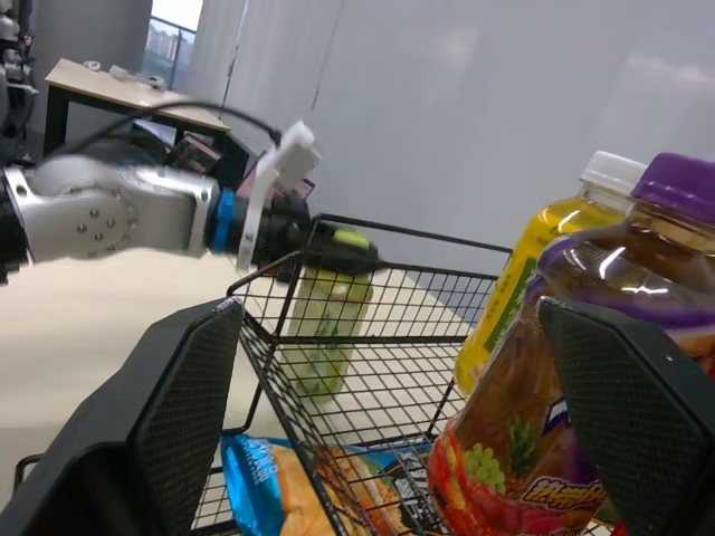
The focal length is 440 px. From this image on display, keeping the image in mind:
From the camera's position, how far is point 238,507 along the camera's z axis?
0.220 metres

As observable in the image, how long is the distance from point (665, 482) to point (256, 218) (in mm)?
282

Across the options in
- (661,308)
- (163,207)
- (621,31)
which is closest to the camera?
(661,308)

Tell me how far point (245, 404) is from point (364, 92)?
930 millimetres

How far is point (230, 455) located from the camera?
239 mm

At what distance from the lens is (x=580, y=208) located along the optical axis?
21.7 centimetres

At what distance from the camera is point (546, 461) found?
134 mm

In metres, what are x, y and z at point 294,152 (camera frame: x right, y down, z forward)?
(-0.046, -0.082, 0.300)

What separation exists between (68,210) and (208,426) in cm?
23.9

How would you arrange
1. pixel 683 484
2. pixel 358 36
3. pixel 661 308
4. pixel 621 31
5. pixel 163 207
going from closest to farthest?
pixel 683 484, pixel 661 308, pixel 163 207, pixel 621 31, pixel 358 36

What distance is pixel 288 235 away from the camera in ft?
1.051

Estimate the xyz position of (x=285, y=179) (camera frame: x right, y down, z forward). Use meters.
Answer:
(-0.054, -0.066, 0.311)

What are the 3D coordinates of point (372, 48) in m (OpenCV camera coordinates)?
(0.028, -0.565, 1.094)

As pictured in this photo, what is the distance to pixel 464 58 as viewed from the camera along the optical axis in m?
0.845

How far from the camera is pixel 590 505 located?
13.7 centimetres

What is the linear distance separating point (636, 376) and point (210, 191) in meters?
0.292

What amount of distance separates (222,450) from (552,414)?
184 millimetres

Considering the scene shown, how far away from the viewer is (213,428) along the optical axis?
82mm

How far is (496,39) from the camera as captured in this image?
78.8 centimetres

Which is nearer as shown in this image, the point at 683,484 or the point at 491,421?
the point at 683,484

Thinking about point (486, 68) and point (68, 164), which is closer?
point (68, 164)

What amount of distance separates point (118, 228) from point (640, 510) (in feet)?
0.975

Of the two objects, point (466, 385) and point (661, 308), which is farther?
point (466, 385)
